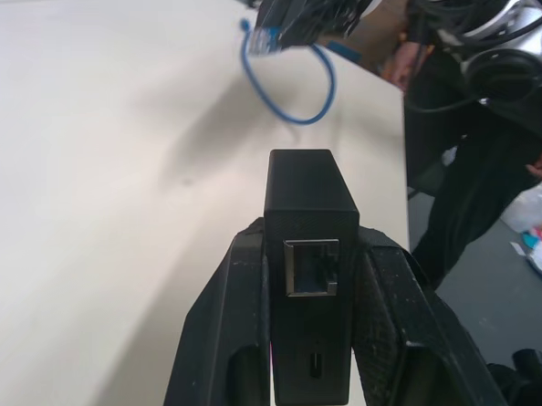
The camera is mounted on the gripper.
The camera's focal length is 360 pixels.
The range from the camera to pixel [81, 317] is 13.7 cm.
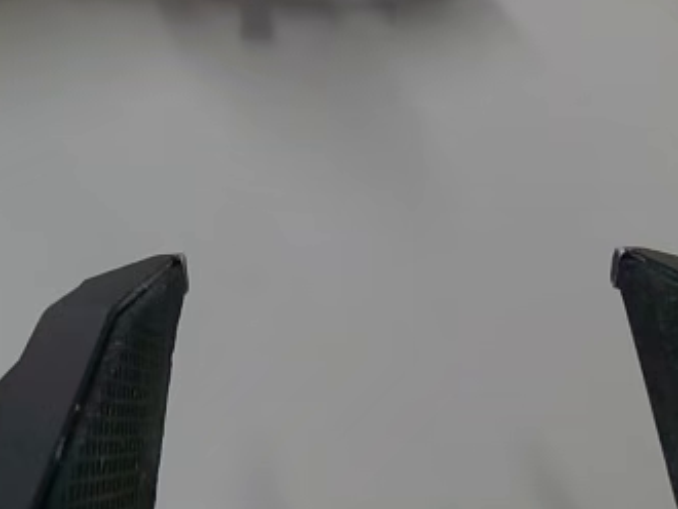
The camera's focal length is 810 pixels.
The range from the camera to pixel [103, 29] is 26.6 cm.
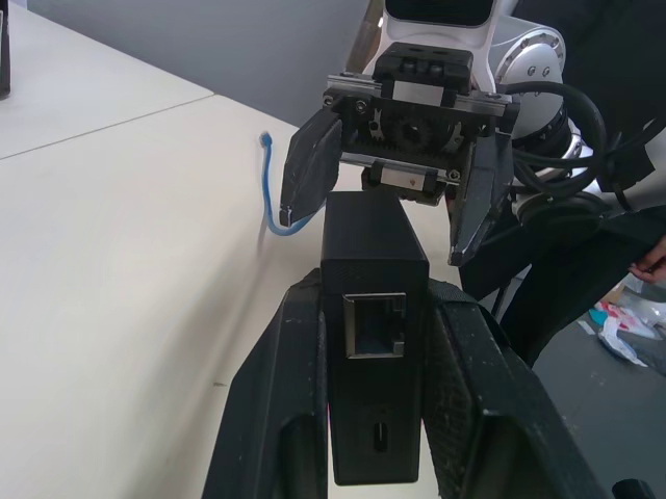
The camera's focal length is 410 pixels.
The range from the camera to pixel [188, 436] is 18.0 cm.
